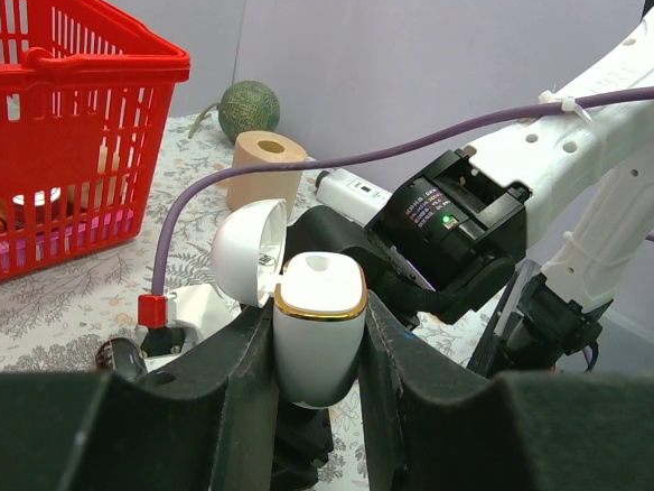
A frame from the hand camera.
the point at column 287, row 424–the white charging case located at column 319, row 307 distance (centimetres): 20.0
range to the point at column 414, row 44 (centimetres): 77.4
range to the white charging case located at column 319, row 307 (centimetres): 10.7
range the point at column 414, row 44 to the point at column 89, row 275 (centimetres): 64.2
less depth (the point at column 111, row 159 vs the point at column 334, row 284): point at column 334, row 284
more remote of the point at column 370, row 70 and the point at column 467, row 330: point at column 370, row 70
the point at column 467, row 330–the point at column 334, row 284 distance (centimetres): 54.0
the point at column 287, row 424 or the point at column 89, row 275 farther away: point at column 89, row 275
